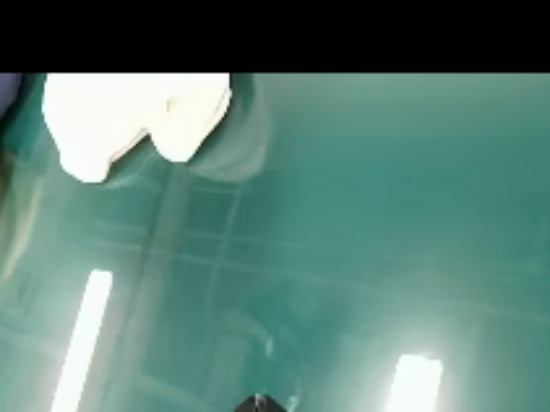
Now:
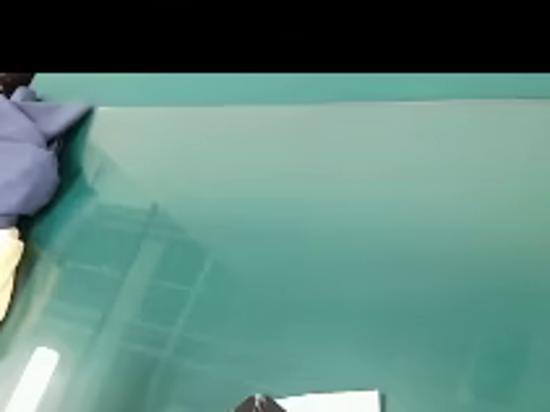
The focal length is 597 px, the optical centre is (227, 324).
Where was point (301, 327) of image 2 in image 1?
[307, 201]
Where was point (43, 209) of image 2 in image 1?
[10, 110]
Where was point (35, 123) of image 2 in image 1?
out of view
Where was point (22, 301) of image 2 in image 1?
[4, 220]
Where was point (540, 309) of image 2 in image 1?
out of view
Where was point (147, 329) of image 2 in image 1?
[133, 232]
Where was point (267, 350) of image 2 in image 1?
[269, 236]
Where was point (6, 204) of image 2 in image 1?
out of view
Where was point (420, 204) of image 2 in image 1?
out of view
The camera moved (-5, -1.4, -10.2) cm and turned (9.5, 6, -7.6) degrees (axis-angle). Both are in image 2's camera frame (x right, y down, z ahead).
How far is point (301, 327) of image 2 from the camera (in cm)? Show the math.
In image 1: (307, 201)
Lens distortion: small
With the camera's turn undone = (307, 201) rotated by (-9.5, -6, 7.6) degrees = (252, 309)
Disparity in x = 252 - 301 = -49 px
Pixels from centre = 252 - 227 = 25 px
Depth = (focal length * move right - pixels from centre * move ahead) / disparity = (597 * (-5) - 25 * (-10.2)) / (-49) = (-2985 - (-255)) / (-49) = -2730 / (-49) = 55.7 cm
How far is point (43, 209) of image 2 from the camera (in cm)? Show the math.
In image 1: (10, 110)
Lens distortion: small
With the camera's turn undone = (10, 110) rotated by (-9.5, -6, 7.6) degrees = (-27, 180)
Disparity in x = -27 - 43 = -70 px
Pixels from centre = -27 - 227 = -254 px
Depth = (focal length * move right - pixels from centre * move ahead) / disparity = (597 * (-5) - (-254) * (-10.2)) / (-70) = (-2985 - 2590.8) / (-70) = -5575.8 / (-70) = 79.7 cm
